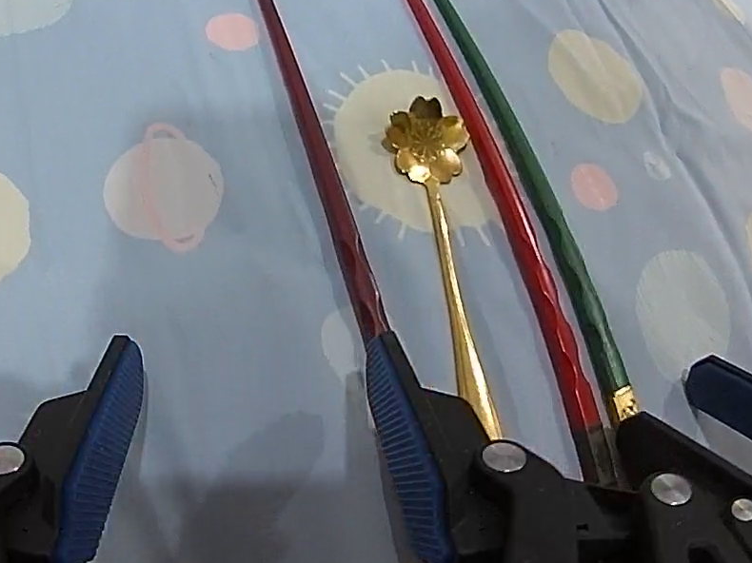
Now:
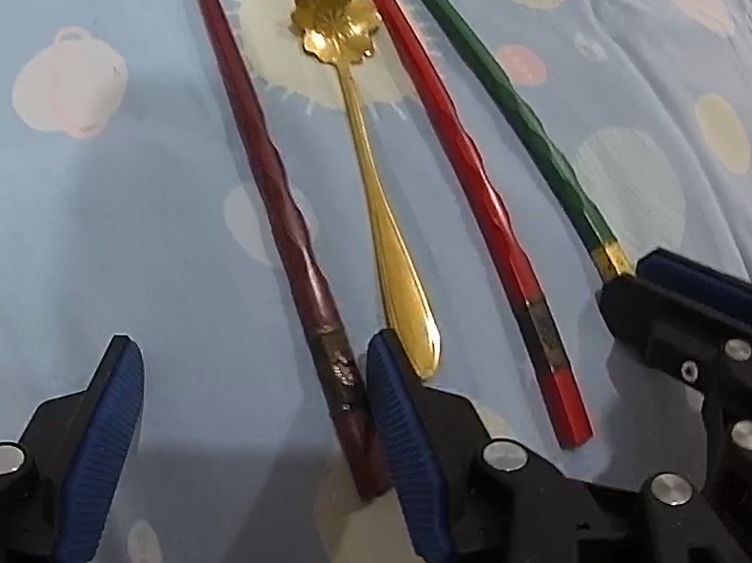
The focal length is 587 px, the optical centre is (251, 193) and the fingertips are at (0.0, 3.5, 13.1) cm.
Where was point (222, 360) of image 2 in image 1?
[311, 479]
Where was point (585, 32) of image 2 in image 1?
[653, 149]
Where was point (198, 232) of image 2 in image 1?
[295, 360]
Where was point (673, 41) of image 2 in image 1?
[730, 155]
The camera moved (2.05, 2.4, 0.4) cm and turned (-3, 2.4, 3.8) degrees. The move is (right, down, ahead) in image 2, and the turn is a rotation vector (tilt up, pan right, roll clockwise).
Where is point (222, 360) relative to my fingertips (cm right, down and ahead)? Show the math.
Match in image 1: (311, 479)
Lens distortion: too large to triangulate
Estimated depth ≈ 12.9 cm
Right of the camera = (x - centre x) · depth / focal length = (222 - 251) · 12.9 / 587 = -0.6 cm
Down from the camera = (y - centre y) · depth / focal length = (360 - 193) · 12.9 / 587 = 3.7 cm
From the fingertips = (right, down, depth) - fingertips = (-0.6, 3.7, 12.9) - (0.0, 3.5, 13.1) = (-0.6, 0.2, -0.2) cm
Between the fingers? yes
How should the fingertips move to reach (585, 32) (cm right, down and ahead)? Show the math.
Match in image 1: (653, 149)
Lens distortion: too large to triangulate
Estimated depth ≈ 19.1 cm
Right of the camera ≈ 12.7 cm
Down from the camera ≈ -6.1 cm
From the fingertips = (right, down, depth) - fingertips = (12.7, -6.1, 19.1) - (0.0, 3.5, 13.1) = (12.7, -9.6, 6.0) cm
Between the fingers? no
